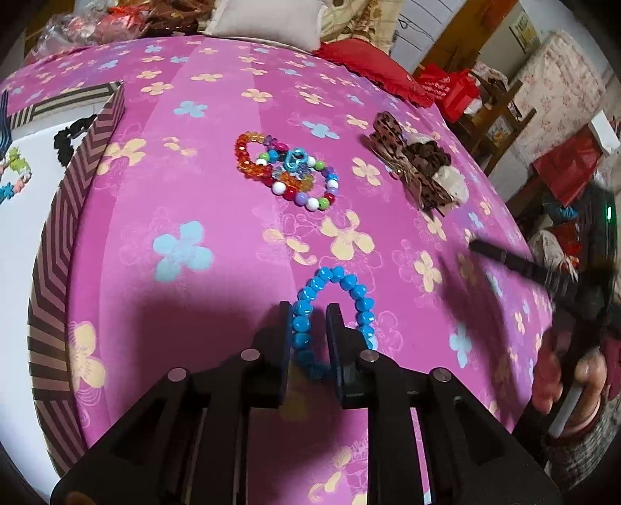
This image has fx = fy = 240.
### Of the point at <390, 225> and the point at <367, 254>, which lies nearer to the camera?
a: the point at <367, 254> b: the point at <390, 225>
a

### does the point at <148, 250> sit further than 7 cm away from the lens
a: No b: Yes
b

### The point at <288, 138> is how far from the point at <123, 234>?
a: 17 cm b: 8 cm
a

### For this image, determine the depth of the point at <123, 234>.
a: 11 cm b: 17 cm
a

### Which is further into the scene, the point at <205, 275> or the point at <473, 134>?
a: the point at <473, 134> b: the point at <205, 275>
a

### I need to know if the point at <288, 138> is closer than 14 cm to the camera.
a: No b: Yes
a

### Distance, the point at <390, 225> to the point at <205, 275>?
a: 29 cm b: 16 cm
b

### Now find how far the point at <473, 134> is from the point at <367, 254>.
a: 16 cm b: 124 cm c: 63 cm d: 32 cm
b

